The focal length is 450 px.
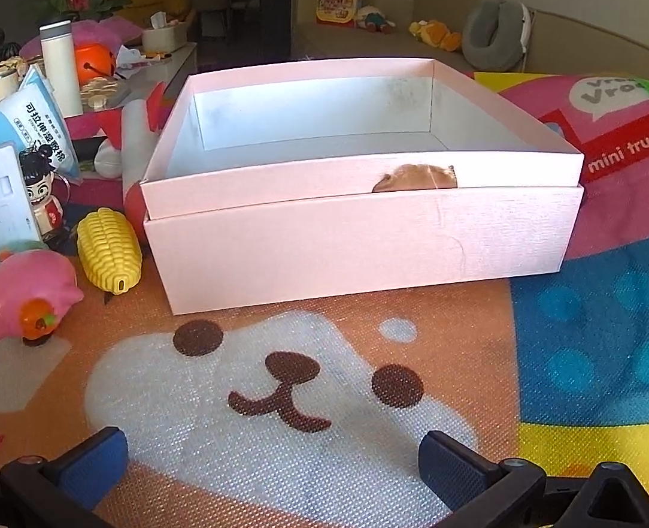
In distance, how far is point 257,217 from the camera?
0.572 ft

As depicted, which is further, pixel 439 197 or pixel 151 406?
pixel 439 197

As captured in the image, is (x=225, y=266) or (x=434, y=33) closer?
(x=225, y=266)

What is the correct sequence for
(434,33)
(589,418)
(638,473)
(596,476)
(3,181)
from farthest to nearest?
(434,33) > (3,181) > (589,418) > (638,473) > (596,476)

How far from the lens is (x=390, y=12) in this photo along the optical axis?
6.814 feet

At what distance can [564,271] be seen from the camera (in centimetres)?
22.0

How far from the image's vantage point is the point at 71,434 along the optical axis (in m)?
0.141

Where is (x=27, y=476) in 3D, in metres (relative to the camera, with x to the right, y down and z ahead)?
(-0.058, 0.041, 0.067)

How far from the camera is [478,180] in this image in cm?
18.3

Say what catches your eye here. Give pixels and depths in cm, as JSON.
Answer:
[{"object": "small figurine", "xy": [44, 194], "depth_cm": 21.4}, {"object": "open pink box", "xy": [361, 224], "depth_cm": 18.2}, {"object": "white bottle", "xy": [59, 68], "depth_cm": 70.4}]

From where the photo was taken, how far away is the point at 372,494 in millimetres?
136

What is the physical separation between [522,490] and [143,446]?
12.7 cm

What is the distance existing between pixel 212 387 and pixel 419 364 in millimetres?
88

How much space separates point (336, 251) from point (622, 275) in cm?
15.3

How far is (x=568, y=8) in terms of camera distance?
1.252 m

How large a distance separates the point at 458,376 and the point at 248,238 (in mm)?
106

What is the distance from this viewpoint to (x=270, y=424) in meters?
0.156

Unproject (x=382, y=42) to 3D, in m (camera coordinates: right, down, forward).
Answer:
(0.239, -0.855, 1.562)
